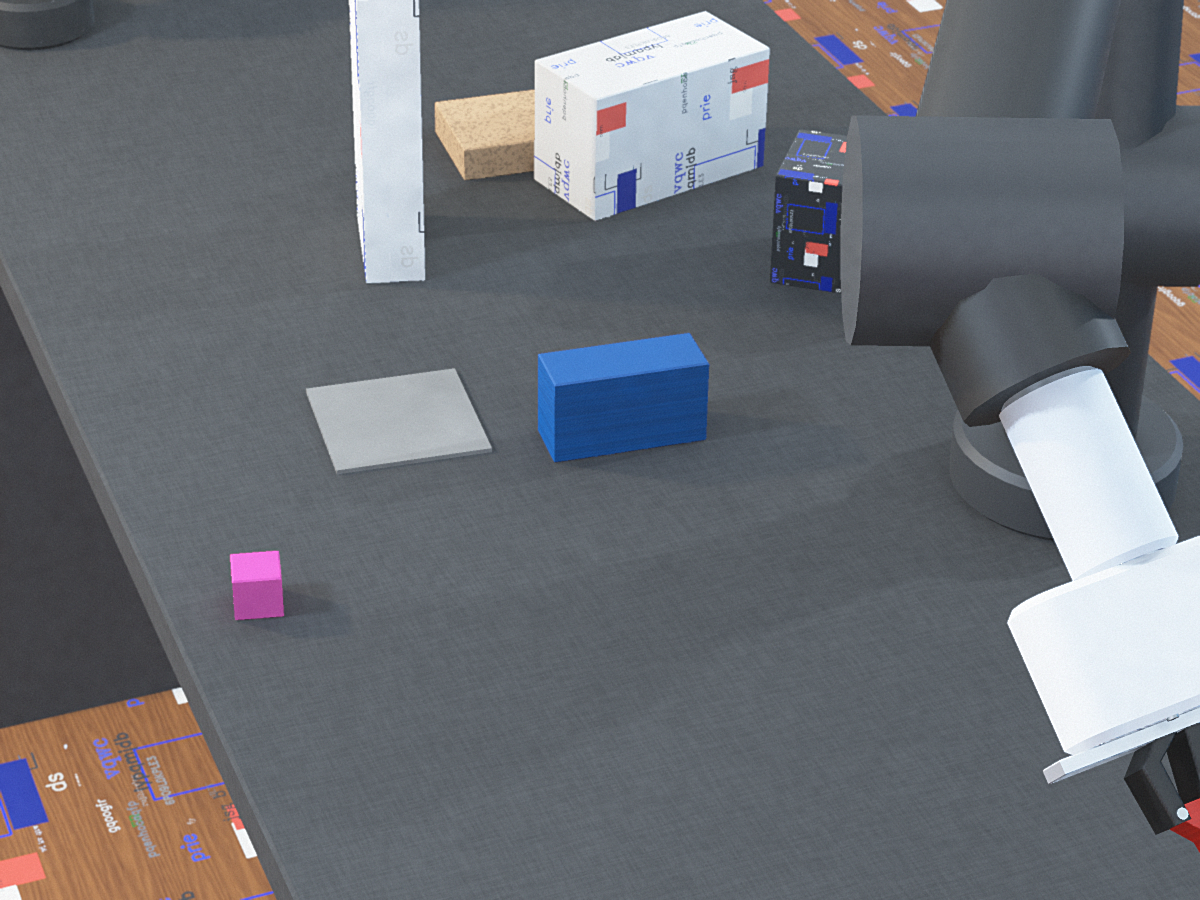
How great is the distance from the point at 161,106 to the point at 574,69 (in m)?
0.31

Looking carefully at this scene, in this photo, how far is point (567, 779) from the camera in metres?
1.29

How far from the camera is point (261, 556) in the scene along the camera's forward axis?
1.40m

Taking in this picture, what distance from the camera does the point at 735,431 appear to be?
1.55 metres

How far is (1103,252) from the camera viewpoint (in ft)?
3.52

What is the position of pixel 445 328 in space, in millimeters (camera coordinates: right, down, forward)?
(-91, -72, 1635)

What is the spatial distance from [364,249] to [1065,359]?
69.5 centimetres

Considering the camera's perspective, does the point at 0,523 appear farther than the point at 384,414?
Yes

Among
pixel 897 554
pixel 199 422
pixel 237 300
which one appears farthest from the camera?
pixel 237 300

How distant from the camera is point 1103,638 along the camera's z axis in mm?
1050

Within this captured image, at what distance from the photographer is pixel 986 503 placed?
57.79 inches

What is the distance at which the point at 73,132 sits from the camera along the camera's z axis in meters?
1.84

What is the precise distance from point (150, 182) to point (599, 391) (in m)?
0.43

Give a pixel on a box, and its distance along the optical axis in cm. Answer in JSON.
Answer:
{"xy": [650, 114], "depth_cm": 173.4}

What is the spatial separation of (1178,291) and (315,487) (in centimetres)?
186.2

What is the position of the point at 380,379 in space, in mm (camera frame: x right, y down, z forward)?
(-125, -40, 1581)

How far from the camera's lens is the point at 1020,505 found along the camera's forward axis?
1.45m

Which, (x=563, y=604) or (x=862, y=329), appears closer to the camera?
(x=862, y=329)
